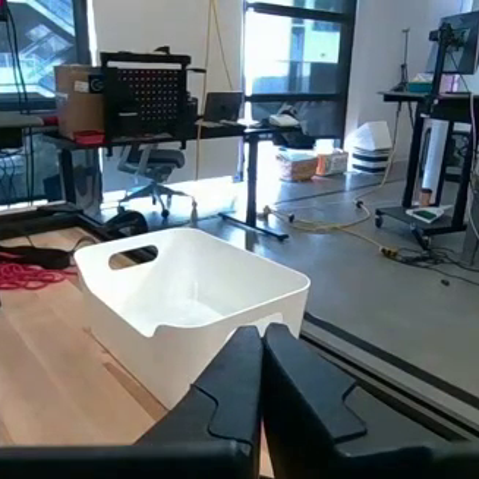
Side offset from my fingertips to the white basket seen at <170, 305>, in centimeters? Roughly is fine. left 7
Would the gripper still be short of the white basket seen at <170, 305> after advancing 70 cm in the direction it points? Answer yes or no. no
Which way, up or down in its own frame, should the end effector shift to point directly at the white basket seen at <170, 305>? down
